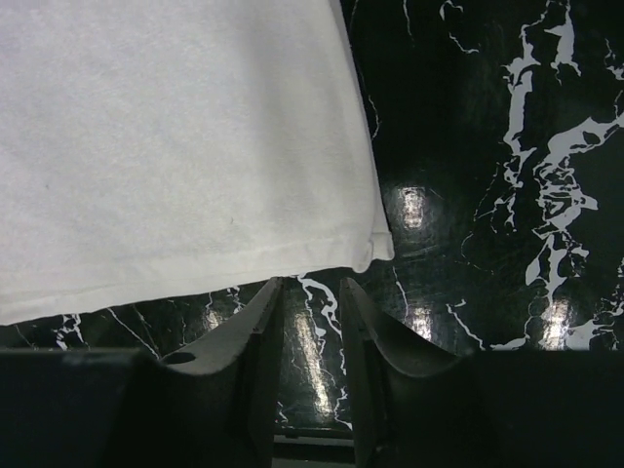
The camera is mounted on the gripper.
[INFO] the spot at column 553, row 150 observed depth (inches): 6.5
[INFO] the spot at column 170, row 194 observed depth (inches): 8.3
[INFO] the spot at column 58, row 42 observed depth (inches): 6.9
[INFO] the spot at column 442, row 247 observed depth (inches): 7.8
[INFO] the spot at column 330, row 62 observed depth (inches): 6.4
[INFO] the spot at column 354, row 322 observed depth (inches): 4.0
